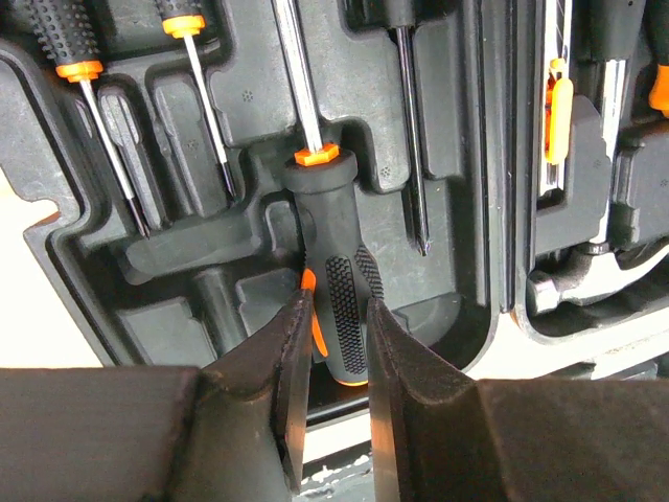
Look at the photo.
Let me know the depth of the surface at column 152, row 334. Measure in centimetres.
14.0 cm
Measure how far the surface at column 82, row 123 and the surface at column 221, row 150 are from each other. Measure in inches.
1.5 in
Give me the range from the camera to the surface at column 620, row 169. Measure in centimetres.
16.9 cm
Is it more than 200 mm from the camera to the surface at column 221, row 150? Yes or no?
No
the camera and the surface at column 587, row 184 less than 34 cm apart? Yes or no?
Yes
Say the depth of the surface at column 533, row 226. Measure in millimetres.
157 mm
